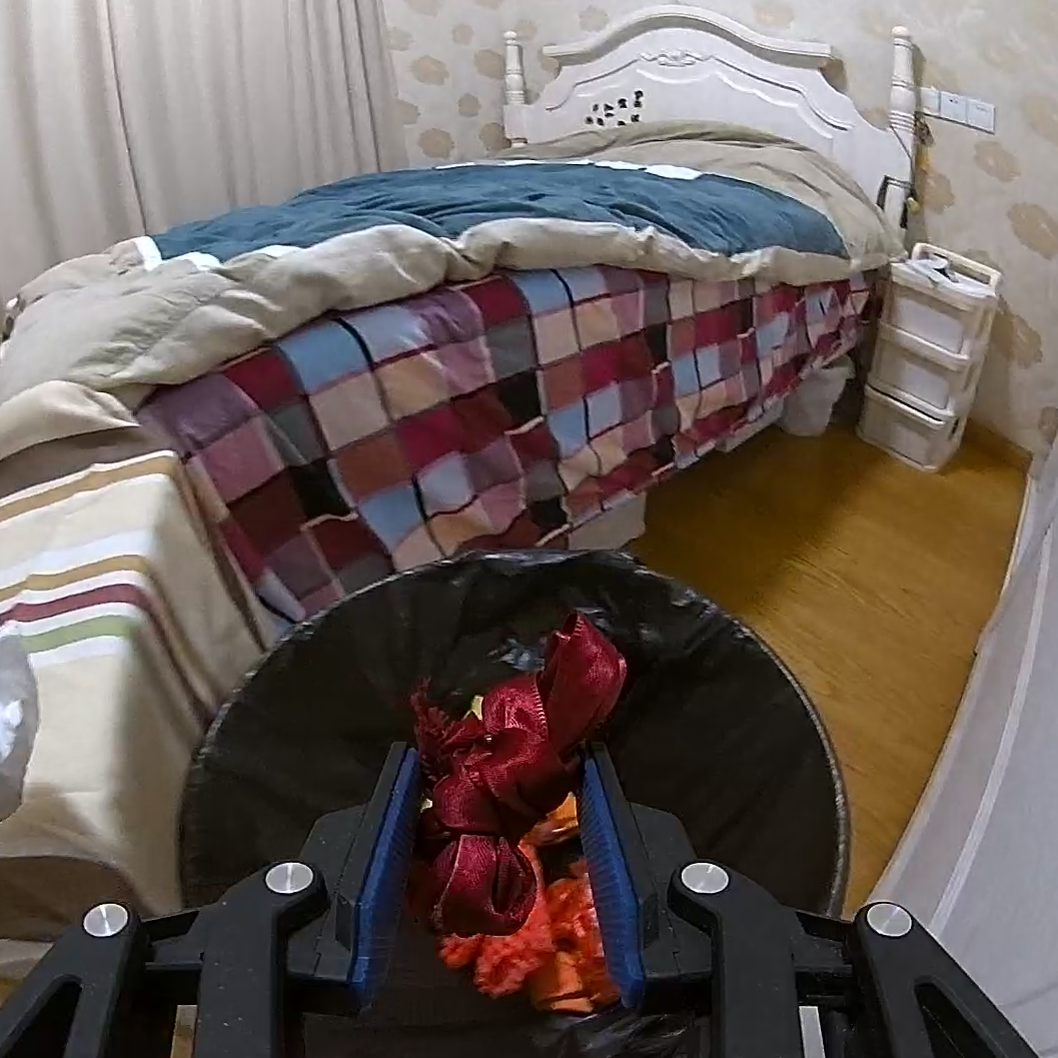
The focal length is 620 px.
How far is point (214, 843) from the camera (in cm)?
22.3
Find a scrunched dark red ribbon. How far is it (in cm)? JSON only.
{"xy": [500, 770], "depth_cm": 11.1}
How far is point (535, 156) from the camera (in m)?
1.697
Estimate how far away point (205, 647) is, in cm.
27.3
